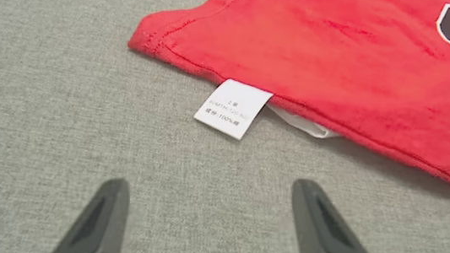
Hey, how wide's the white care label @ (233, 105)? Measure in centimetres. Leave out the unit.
2.4
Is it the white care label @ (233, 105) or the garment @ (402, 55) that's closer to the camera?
white care label
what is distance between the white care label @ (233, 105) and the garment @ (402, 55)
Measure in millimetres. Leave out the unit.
115
